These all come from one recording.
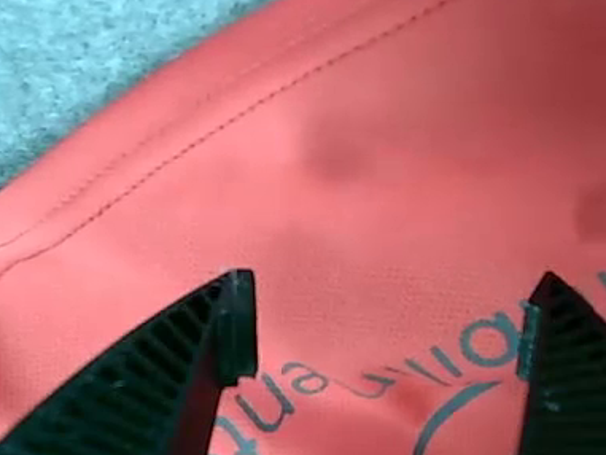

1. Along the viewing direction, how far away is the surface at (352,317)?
169 millimeters
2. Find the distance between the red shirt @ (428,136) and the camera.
141 millimeters
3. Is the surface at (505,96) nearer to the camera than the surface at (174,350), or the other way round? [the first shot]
The surface at (174,350)
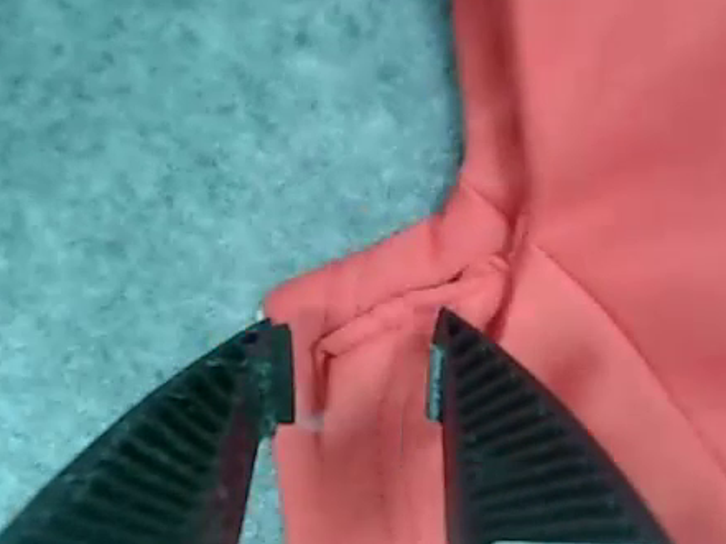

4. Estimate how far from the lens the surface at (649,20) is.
108 millimeters
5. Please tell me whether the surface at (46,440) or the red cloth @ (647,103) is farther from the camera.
The surface at (46,440)
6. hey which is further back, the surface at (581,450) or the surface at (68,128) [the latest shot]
The surface at (68,128)
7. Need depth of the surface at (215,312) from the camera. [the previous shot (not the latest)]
120 millimeters
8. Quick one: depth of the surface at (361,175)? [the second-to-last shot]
149 millimeters
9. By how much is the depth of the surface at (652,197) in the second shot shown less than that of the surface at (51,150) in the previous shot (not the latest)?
35 millimeters
